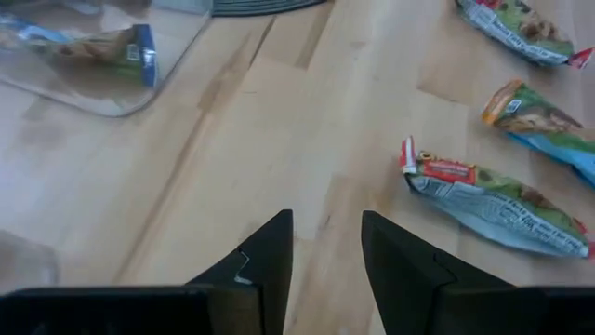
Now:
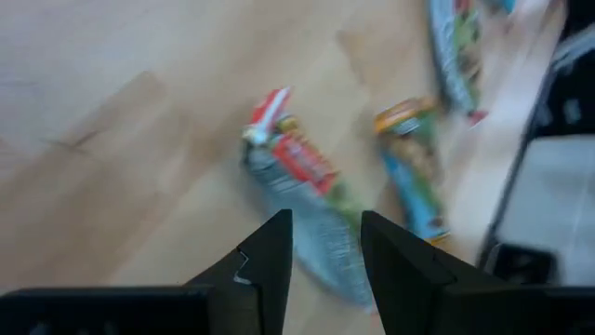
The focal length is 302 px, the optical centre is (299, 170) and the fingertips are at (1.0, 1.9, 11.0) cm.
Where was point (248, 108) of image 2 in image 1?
[395, 161]
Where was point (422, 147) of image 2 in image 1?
[537, 113]
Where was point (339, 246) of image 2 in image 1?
[517, 214]
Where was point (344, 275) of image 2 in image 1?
[539, 238]
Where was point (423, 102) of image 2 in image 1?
[512, 83]
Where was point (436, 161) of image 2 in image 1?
[561, 114]
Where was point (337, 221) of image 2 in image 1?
[501, 197]
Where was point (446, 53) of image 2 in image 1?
[511, 37]
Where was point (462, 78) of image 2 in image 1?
[536, 46]
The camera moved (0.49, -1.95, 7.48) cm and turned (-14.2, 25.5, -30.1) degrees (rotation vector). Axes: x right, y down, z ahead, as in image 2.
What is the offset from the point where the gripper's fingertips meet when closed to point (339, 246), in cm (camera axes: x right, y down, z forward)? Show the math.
Match in image 1: (517, 214)
Lens distortion: small
With the camera's turn undone = (517, 214) rotated by (14.2, -25.5, 30.1) degrees = (332, 193)
Shift in y = 193 − 246 = -53 px
Pixels from centre = 193 − 170 = 23 px
Depth = (focal length × move down − pixels from centre × move ahead) / shift = (302 × (-1.95) − 23 × 7.48) / (-53) = (-588.9 − 172.04) / (-53) = -760.94 / (-53) = 14.4 cm
Right of the camera = (x − centre x) × depth / focal length = (339 − 299) × 14.4 / 302 = 1.9 cm
Down from the camera = (y − centre y) × depth / focal length = (246 − 170) × 14.4 / 302 = 3.6 cm
Offset = (right, down, depth) − fingertips = (1.9, 3.6, 14.4) − (1.0, 1.9, 11.0) = (0.9, 1.7, 3.4) cm
If I closed now, would that point be between the fingertips? no
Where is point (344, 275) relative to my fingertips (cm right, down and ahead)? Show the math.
Match in image 1: (539, 238)
Lens distortion: small
With the camera's turn undone = (539, 238) rotated by (14.2, -25.5, 30.1) degrees = (335, 215)
Shift in y = 215 − 275 = -60 px
Pixels from centre = 215 − 170 = 45 px
Depth = (focal length × move down − pixels from centre × move ahead) / shift = (302 × (-1.95) − 45 × 7.48) / (-60) = (-588.9 − 336.6) / (-60) = -925.5 / (-60) = 15.4 cm
Right of the camera = (x − centre x) × depth / focal length = (344 − 299) × 15.4 / 302 = 2.3 cm
Down from the camera = (y − centre y) × depth / focal length = (275 − 170) × 15.4 / 302 = 5.4 cm
Offset = (right, down, depth) − fingertips = (2.3, 5.4, 15.4) − (1.0, 1.9, 11.0) = (1.3, 3.5, 4.4) cm
If I closed now, would that point be between the fingertips? no
